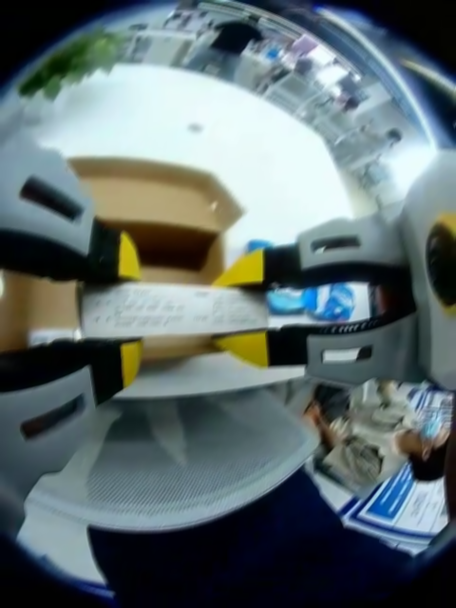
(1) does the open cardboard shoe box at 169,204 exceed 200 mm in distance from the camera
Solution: yes
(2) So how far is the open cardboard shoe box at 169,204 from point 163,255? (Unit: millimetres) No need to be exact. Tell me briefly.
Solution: About 78 mm apart.
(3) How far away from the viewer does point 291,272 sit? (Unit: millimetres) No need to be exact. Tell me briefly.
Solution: About 107 mm from the camera.
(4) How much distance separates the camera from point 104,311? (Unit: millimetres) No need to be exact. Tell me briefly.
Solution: About 87 mm from the camera.
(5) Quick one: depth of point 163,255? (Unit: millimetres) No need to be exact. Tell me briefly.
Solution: That's 286 mm.
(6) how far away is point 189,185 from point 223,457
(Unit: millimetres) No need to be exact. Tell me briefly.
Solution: Best guess: 445 mm.
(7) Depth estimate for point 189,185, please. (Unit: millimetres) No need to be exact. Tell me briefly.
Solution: I'd estimate 309 mm.
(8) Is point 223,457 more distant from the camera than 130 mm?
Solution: yes
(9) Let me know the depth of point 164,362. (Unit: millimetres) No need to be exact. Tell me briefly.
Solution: Estimated at 286 mm.
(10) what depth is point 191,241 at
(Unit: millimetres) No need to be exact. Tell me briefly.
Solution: Roughly 262 mm from the viewpoint.
